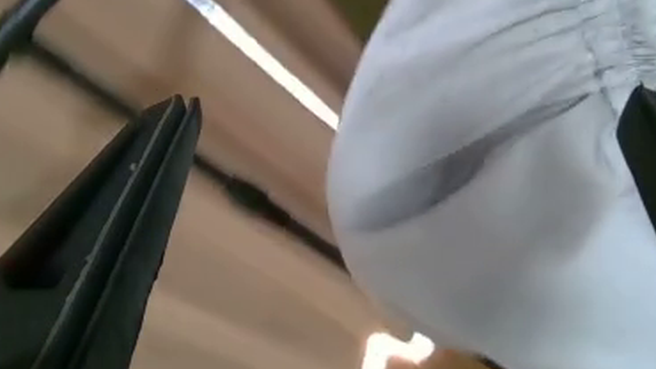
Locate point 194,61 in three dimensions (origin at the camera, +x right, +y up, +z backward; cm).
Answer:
(-18.7, 17.3, -80.4)

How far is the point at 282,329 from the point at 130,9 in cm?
72.3

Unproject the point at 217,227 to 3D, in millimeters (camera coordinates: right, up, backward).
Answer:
(-186, -71, -994)

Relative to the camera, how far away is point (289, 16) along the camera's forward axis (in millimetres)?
830

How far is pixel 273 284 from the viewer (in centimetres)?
112.7

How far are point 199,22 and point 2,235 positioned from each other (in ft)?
1.311

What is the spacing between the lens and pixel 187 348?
1111 mm

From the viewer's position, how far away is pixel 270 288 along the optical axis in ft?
3.708

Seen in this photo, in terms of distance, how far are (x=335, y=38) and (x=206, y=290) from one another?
50.2 centimetres

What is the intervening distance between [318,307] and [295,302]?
6.4 cm

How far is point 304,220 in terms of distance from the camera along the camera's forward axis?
106.2cm

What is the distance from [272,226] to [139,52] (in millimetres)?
397

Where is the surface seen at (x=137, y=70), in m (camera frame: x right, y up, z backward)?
(-0.255, 0.154, -0.775)

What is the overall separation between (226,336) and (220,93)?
1.688ft

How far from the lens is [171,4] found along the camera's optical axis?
29.26 inches

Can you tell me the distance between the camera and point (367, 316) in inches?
51.71

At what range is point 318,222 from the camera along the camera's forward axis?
1077mm

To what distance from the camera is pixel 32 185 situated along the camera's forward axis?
0.804 metres
